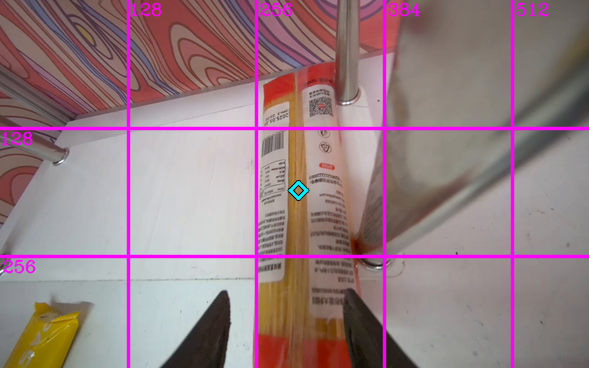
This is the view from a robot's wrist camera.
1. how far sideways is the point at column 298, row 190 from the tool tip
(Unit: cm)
1.4 centimeters to the right.
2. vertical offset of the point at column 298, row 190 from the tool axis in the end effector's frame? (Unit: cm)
1.0 centimeters up.
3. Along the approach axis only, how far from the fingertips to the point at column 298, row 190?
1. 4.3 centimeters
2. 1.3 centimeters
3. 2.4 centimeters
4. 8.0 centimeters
4.
